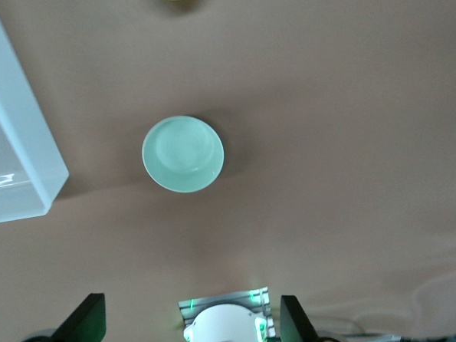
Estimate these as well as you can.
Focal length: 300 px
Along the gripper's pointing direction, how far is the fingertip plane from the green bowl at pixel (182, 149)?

32.2 centimeters

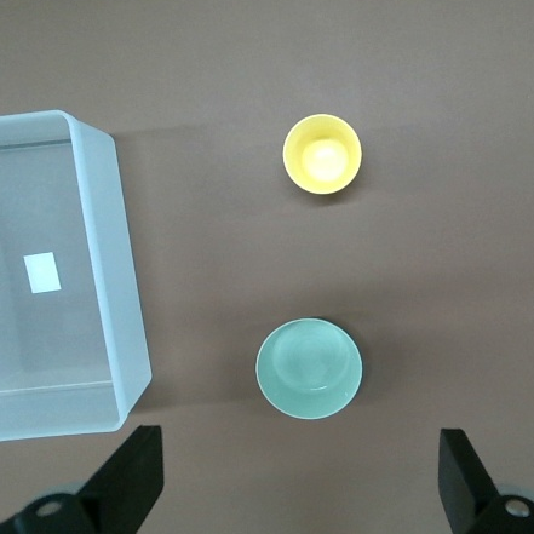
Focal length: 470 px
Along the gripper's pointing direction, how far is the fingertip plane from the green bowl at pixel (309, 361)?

40.0 centimeters

